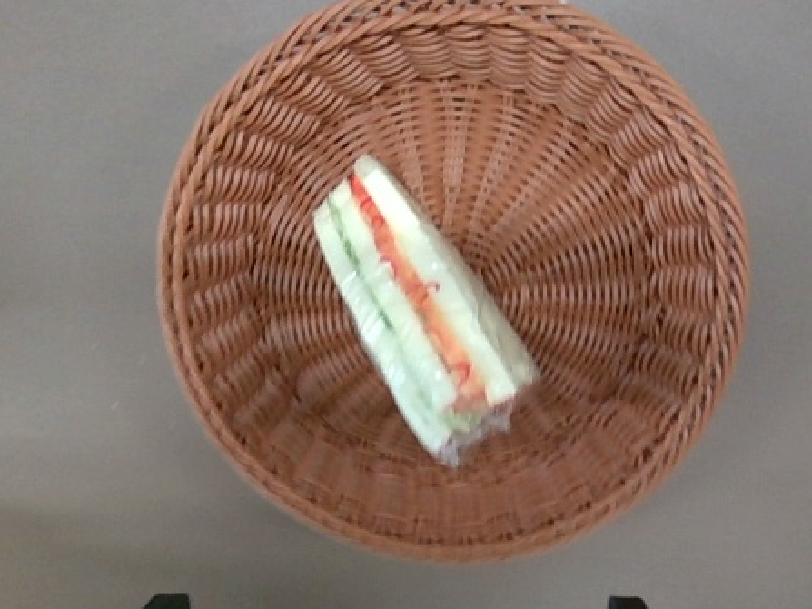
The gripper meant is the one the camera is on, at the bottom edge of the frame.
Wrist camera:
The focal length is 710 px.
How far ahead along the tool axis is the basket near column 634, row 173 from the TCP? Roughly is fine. 22 cm
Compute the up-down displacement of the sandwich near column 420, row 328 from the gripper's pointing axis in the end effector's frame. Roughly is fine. up by 5 cm
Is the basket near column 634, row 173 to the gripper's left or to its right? right
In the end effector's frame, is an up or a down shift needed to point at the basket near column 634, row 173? up
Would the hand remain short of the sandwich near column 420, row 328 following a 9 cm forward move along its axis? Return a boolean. true
